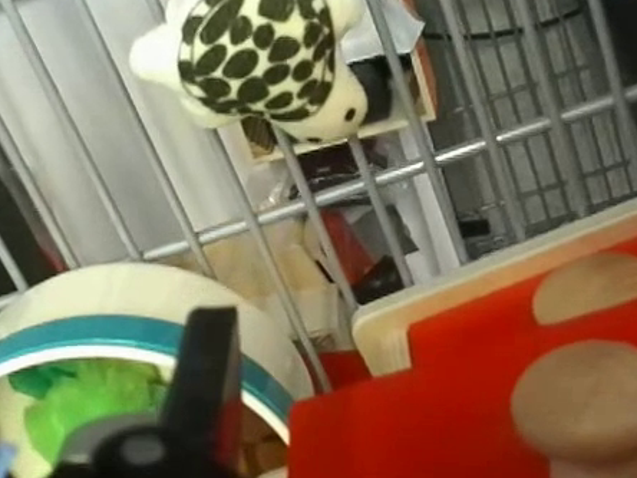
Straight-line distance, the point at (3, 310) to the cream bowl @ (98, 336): 62 mm.
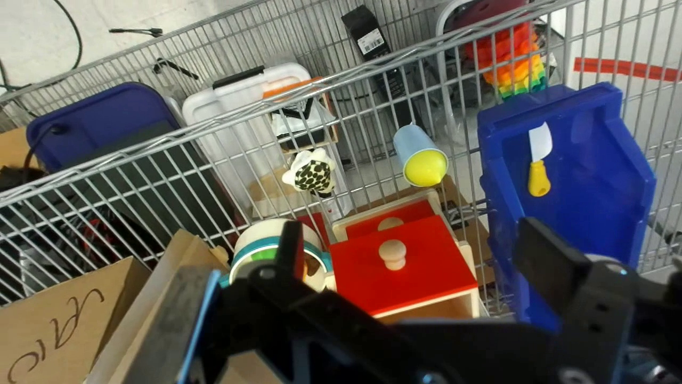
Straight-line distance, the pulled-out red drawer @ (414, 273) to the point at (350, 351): 267 mm.
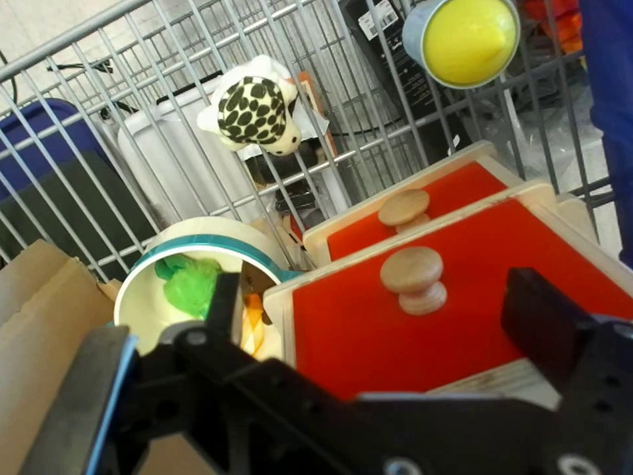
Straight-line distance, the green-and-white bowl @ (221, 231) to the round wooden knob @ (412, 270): 160 mm.
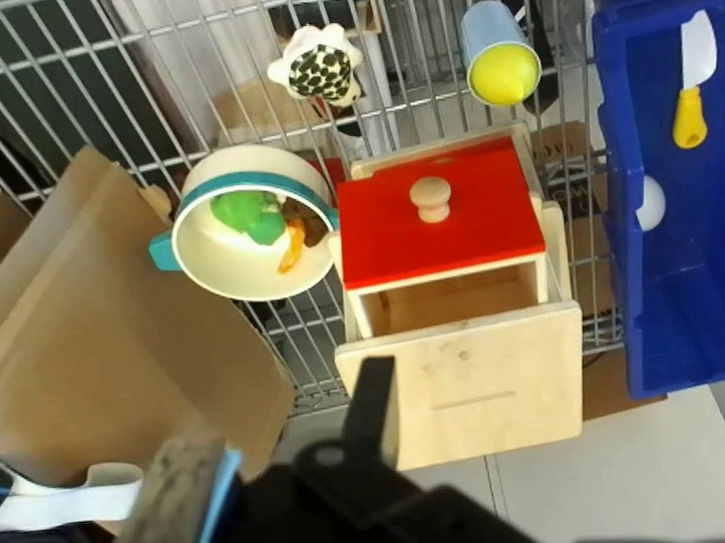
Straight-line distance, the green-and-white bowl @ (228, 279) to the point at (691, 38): 400 mm.
